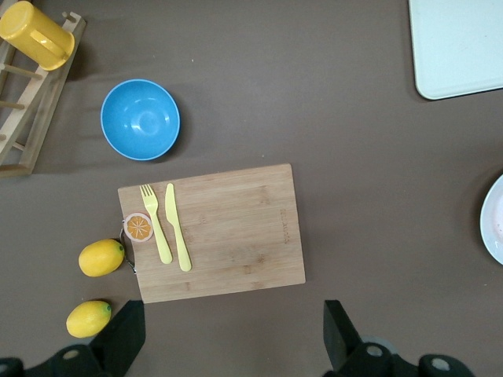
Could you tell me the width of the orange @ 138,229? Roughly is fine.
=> Approx. 56 millimetres
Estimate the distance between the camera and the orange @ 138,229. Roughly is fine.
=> Approx. 579 millimetres
